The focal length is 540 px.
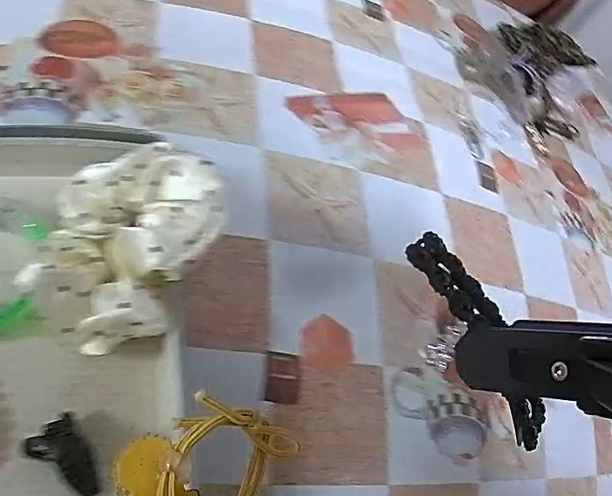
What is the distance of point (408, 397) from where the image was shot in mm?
287

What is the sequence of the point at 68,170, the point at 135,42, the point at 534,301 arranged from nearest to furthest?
the point at 68,170, the point at 135,42, the point at 534,301

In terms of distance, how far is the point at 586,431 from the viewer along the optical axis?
34.8 centimetres

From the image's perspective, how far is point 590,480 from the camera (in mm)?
333

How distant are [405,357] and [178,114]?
0.19 metres

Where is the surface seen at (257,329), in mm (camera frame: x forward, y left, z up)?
(266, 24, -41)

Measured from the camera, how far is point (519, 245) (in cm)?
39.3

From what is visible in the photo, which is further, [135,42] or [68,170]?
[135,42]

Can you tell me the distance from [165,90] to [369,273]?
16.3cm

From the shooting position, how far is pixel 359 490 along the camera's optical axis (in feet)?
0.82

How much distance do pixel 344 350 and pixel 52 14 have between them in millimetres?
285

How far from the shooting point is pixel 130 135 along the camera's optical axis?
24.7 centimetres

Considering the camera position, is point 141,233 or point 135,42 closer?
point 141,233

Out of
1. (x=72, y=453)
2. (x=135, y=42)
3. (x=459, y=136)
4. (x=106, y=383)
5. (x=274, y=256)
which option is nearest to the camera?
(x=72, y=453)

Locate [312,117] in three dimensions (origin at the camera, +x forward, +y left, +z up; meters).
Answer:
(0.355, -0.007, 0.088)

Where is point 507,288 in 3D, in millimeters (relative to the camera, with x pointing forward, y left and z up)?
(365, -144, -21)

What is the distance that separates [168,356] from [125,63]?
200 mm

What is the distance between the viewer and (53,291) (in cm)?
19.1

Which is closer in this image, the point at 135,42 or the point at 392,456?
the point at 392,456

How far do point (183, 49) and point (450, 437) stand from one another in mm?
292

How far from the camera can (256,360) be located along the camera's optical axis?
0.848 feet

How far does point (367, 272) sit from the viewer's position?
313mm

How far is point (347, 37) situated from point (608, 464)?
0.38m
